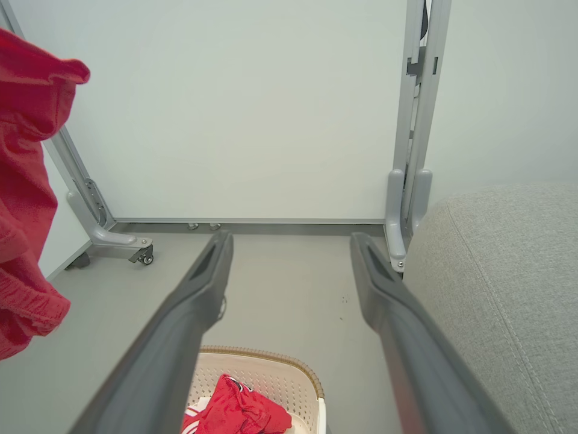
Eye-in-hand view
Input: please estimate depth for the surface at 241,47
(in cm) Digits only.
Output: 67.6
